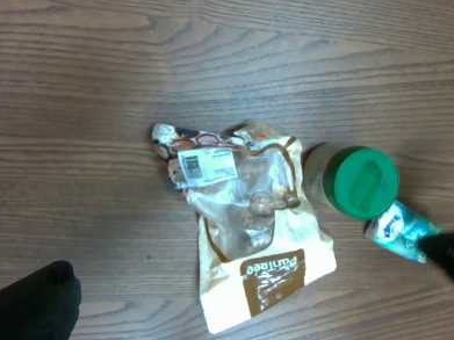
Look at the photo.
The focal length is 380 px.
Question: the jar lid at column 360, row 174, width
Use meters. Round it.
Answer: My estimate is 0.07 meters.

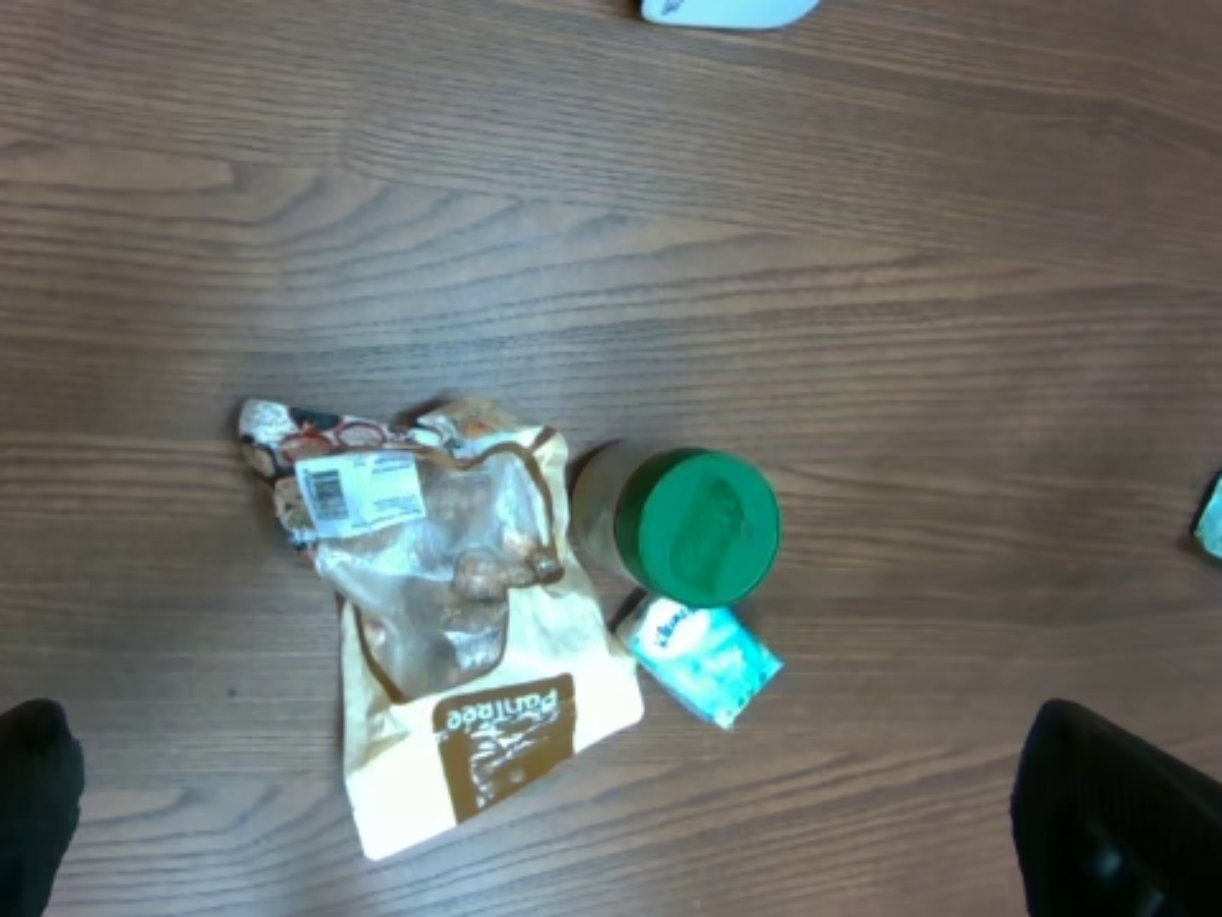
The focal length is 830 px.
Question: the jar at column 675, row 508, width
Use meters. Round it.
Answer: My estimate is 0.06 meters.

